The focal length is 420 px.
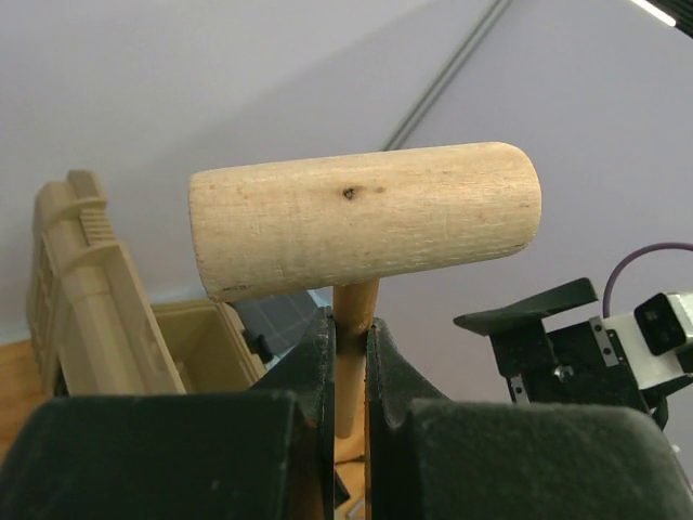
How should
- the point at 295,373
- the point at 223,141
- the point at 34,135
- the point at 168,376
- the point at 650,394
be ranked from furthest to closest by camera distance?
1. the point at 223,141
2. the point at 34,135
3. the point at 650,394
4. the point at 168,376
5. the point at 295,373

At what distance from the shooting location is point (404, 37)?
2.532 ft

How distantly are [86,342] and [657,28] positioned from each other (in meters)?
0.976

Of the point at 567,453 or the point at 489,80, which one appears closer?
the point at 567,453

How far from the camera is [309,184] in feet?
0.303

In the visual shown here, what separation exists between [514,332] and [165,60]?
0.495 metres

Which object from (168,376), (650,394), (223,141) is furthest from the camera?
(223,141)

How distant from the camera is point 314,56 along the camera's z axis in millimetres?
659

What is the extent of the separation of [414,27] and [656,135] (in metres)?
0.484

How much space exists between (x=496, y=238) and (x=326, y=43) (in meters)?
0.654

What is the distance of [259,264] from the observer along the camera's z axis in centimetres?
9.1

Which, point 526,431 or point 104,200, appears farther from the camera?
point 104,200

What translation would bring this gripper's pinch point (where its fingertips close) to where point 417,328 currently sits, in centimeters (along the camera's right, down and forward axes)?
(16.2, 14.4, 91.4)

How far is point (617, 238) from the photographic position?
812 millimetres

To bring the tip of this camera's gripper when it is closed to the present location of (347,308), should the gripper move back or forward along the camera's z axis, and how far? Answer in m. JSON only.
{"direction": "back", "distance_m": 0.032}

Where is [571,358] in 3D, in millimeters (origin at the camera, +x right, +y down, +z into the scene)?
(187, 81, 360)

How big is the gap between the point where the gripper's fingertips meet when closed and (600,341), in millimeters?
288

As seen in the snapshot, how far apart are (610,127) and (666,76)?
0.113 meters

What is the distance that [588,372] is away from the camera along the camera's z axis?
1.125 ft

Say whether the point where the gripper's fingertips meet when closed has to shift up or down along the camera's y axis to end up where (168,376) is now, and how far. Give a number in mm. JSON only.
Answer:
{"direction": "down", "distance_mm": 61}

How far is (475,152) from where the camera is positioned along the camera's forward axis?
103 mm

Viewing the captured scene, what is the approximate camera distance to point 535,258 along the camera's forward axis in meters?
0.896

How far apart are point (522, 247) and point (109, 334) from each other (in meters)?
0.320

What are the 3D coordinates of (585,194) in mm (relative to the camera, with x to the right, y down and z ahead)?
(459, -137, 831)

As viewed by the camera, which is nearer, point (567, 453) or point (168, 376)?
point (567, 453)

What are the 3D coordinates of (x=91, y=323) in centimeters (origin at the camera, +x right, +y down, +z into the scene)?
(-20.2, 4.6, 32.3)

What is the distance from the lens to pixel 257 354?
0.687 m
